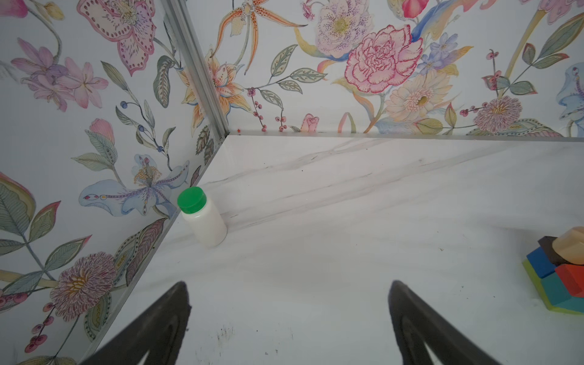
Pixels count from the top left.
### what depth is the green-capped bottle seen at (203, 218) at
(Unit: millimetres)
320 millimetres

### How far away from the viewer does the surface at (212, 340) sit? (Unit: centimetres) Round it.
28 centimetres

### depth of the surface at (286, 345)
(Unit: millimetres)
267 millimetres

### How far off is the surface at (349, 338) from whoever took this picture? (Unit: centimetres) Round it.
26 centimetres

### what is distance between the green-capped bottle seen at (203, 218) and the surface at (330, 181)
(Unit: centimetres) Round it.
26 centimetres

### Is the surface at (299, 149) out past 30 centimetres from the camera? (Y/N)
Y

